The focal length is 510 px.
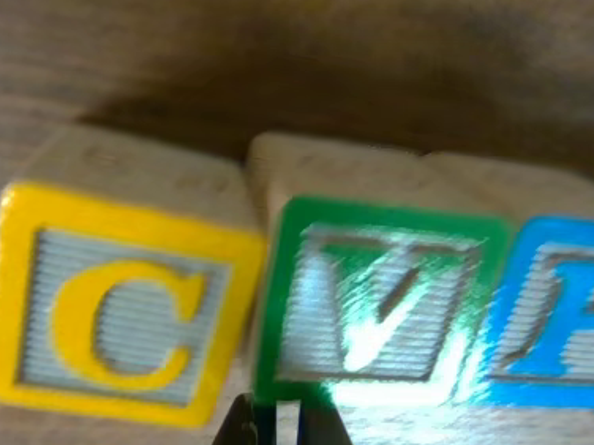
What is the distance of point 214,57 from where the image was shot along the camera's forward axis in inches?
3.15

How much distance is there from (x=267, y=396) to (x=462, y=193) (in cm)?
3.9

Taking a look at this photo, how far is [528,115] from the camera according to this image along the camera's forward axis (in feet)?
0.308

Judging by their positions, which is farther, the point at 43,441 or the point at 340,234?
the point at 43,441

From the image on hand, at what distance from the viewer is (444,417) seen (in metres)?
0.120

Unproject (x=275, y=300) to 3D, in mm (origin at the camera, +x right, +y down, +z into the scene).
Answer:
(-3, 10, 64)

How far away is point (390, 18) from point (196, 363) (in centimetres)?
6.0

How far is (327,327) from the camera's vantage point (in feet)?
0.219

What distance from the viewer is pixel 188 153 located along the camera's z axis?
8.2 centimetres

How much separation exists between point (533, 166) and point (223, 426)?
0.237 ft

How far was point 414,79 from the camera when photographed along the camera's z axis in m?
0.088

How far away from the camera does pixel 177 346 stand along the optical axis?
6.4cm

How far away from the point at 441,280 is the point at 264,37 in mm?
45

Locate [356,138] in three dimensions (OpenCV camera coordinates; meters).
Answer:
(0.010, -0.014, 0.089)

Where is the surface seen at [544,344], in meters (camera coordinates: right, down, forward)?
(0.035, 0.018, 0.075)

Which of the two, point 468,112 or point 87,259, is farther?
point 468,112

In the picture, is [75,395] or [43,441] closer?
[75,395]

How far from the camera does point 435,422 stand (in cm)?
12.0

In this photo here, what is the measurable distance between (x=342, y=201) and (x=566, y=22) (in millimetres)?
57

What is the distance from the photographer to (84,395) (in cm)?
6.5
